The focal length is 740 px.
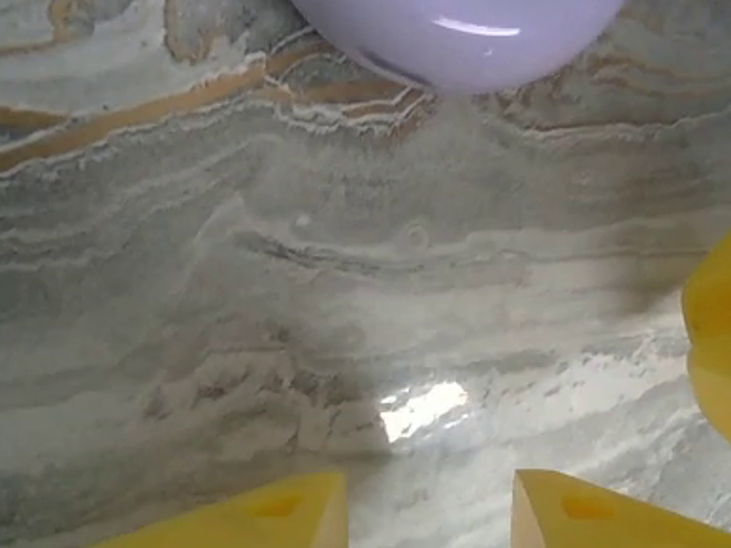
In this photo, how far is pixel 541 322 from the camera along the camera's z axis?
0.116m

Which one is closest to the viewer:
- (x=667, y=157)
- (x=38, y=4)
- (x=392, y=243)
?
(x=38, y=4)

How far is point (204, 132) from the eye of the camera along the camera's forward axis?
3.48 inches

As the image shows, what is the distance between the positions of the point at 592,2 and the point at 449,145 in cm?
2.8

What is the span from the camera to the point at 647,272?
0.413 ft

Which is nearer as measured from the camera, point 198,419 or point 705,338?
point 198,419

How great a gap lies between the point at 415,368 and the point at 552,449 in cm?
3.2

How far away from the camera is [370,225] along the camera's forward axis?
10.0 cm

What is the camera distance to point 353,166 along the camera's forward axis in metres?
0.098

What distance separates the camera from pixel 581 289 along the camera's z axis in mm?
119

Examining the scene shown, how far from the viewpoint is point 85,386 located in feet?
0.283

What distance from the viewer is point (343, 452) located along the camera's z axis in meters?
0.103

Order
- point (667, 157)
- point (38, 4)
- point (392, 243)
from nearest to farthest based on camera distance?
point (38, 4), point (392, 243), point (667, 157)

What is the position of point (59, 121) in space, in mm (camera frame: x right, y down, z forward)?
(-33, -17, 81)

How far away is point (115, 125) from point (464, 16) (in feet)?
0.133

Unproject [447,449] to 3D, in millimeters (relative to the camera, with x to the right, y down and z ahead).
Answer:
(12, 26, 111)

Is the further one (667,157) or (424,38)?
(667,157)

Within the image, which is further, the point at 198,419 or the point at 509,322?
the point at 509,322

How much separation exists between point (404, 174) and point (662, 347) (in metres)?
0.062

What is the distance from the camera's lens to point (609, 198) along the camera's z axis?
120 mm

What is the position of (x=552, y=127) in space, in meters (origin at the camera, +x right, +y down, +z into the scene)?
(0.029, -0.023, 0.112)
